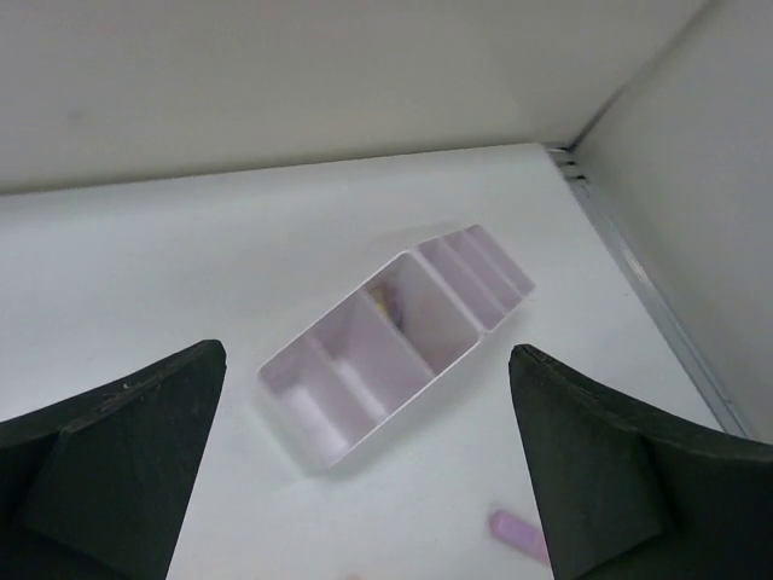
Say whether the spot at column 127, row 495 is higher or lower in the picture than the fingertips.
Lower

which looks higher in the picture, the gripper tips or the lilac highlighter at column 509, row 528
The gripper tips

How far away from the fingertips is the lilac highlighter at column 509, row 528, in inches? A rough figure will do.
About 14 inches

